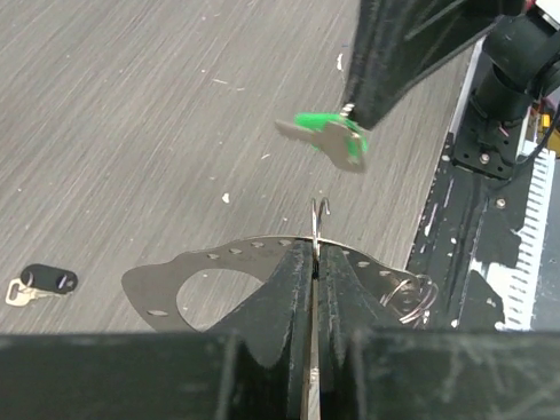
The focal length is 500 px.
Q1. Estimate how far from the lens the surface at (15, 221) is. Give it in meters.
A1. 0.481 m

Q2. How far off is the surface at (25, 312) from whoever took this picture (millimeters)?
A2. 443 mm

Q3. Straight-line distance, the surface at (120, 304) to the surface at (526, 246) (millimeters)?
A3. 400 mm

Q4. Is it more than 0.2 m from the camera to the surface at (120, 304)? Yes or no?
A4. yes

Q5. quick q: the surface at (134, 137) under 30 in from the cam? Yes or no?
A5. yes

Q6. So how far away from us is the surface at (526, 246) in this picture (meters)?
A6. 0.496 m

